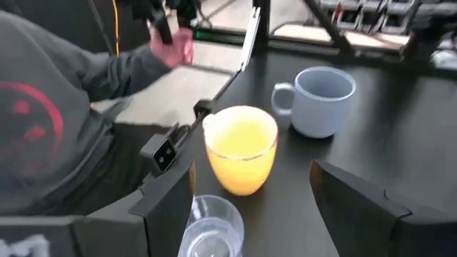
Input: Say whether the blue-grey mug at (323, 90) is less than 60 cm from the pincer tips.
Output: yes
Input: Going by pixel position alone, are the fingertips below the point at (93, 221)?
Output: No.
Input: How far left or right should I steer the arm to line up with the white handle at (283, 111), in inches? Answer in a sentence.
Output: Lining my fingers up with the white handle at (283, 111) takes a sideways move of 3.1 in right.
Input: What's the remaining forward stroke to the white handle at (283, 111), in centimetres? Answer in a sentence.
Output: For the fingertips to be even with the white handle at (283, 111), the arm must advance 28.7 cm.
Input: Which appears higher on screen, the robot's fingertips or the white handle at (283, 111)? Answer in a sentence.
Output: In the image, the white handle at (283, 111) appears higher than the robot's fingertips.
